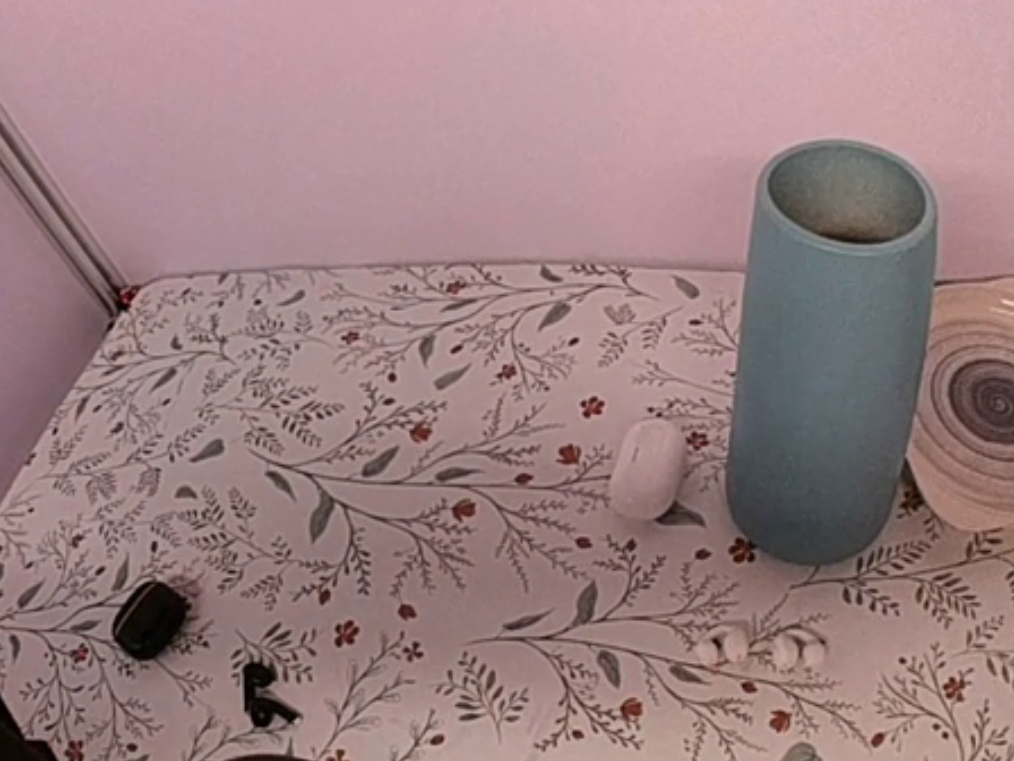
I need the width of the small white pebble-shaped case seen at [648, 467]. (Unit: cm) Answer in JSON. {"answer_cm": 4.0}
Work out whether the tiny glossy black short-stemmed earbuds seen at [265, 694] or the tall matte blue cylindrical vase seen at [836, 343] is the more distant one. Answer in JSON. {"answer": "tiny glossy black short-stemmed earbuds"}
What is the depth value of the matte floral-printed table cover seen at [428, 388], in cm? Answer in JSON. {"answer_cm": 54.9}
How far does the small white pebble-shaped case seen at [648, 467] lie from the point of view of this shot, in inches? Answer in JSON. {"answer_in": 16.8}
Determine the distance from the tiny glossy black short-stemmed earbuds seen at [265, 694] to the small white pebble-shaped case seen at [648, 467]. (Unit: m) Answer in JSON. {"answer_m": 0.261}
